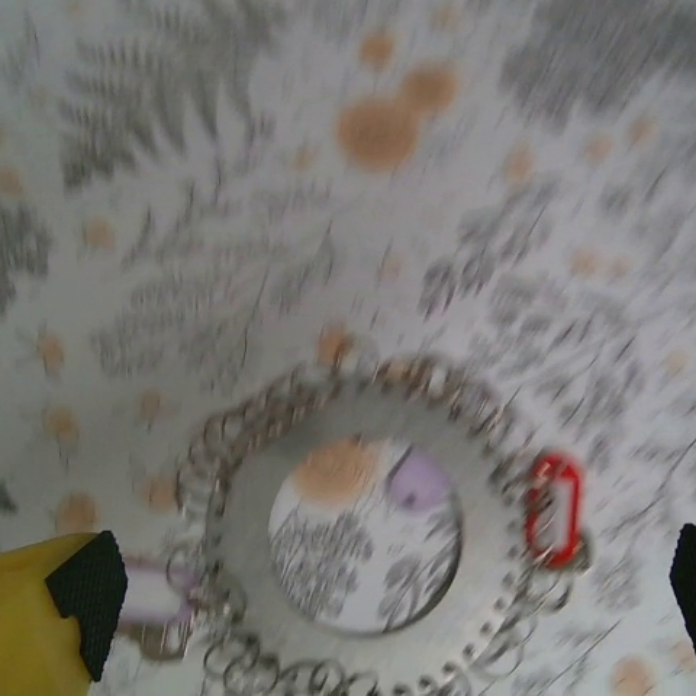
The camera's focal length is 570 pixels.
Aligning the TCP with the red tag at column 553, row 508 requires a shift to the right.
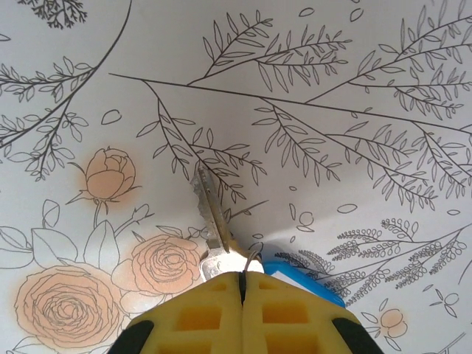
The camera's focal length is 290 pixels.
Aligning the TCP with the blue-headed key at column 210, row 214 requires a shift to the left.
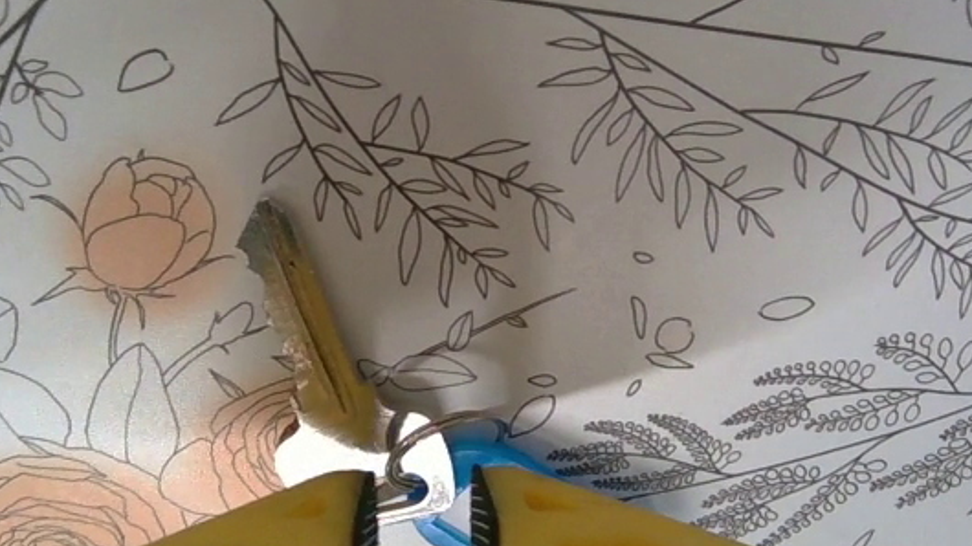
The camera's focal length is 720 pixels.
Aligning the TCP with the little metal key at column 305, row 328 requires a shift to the left.
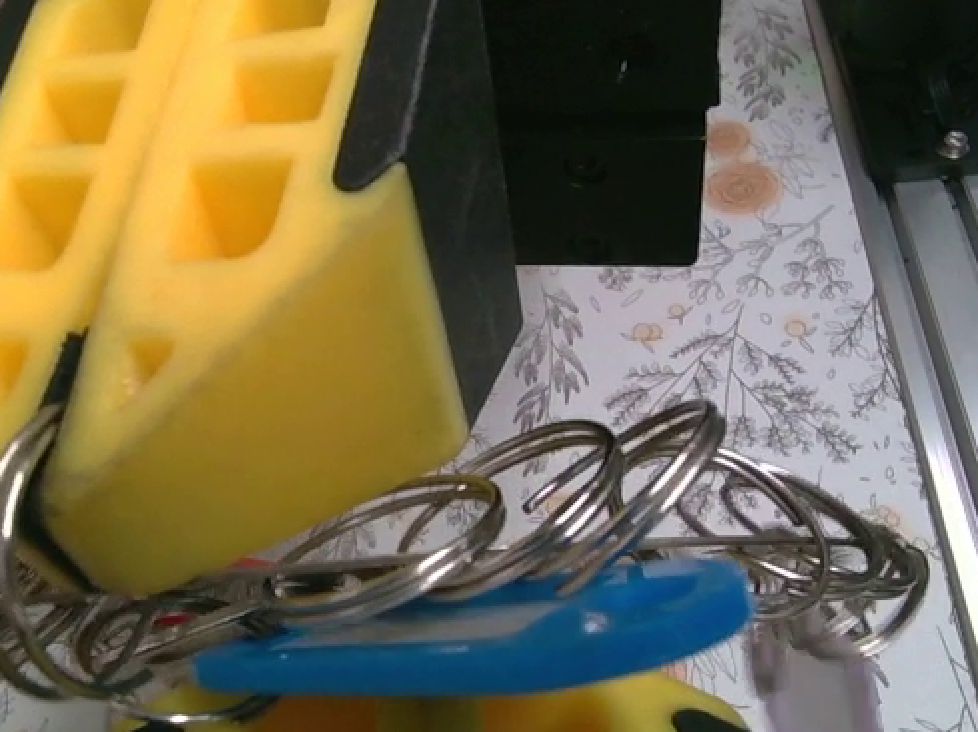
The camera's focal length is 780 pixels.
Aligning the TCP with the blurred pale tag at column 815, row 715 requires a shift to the right.
